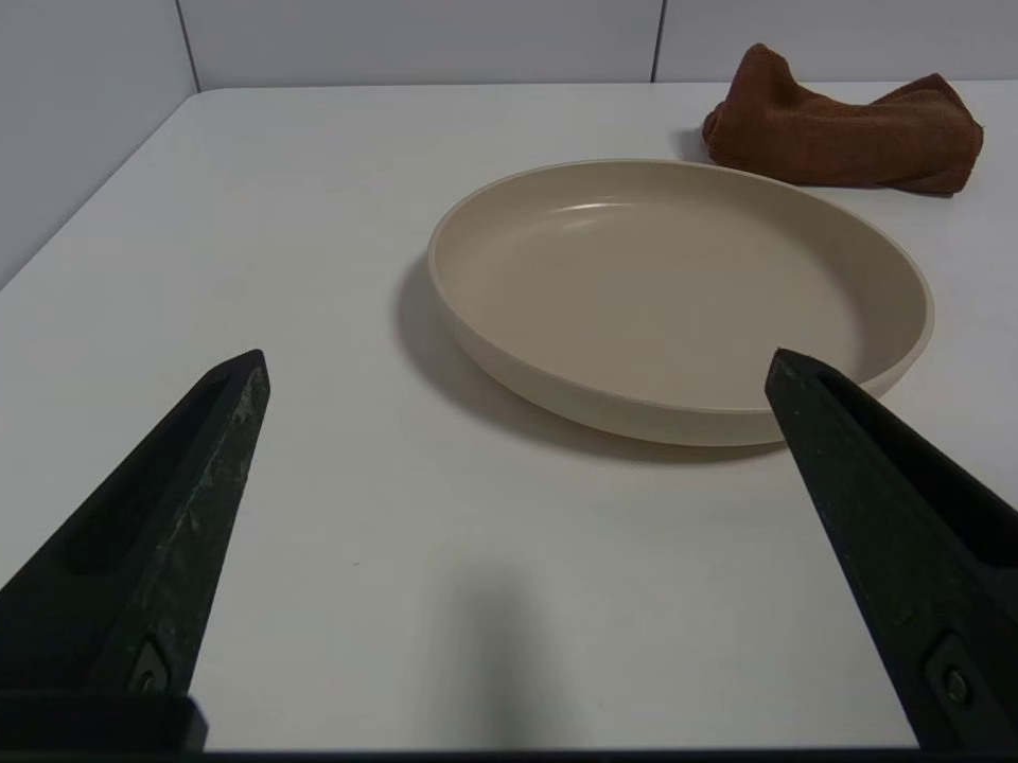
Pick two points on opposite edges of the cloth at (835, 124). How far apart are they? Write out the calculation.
Actual span: about 15.1 cm
Edge pixels: (718, 104), (981, 149)
Span in the image = sqrt((981 - 718)^2 + (149 - 104)^2) = 267 px
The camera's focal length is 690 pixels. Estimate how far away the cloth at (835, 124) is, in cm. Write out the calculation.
Depth = focal length * actual span / span in the image = 690 * 15.1 / 267 = 39.0 cm
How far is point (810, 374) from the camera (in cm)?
10.8
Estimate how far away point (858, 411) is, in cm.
9.9
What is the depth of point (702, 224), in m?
0.36
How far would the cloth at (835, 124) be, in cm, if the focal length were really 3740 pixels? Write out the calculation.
Depth = focal length * actual span / span in the image = 3740 * 15.1 / 267 = 211.5 cm
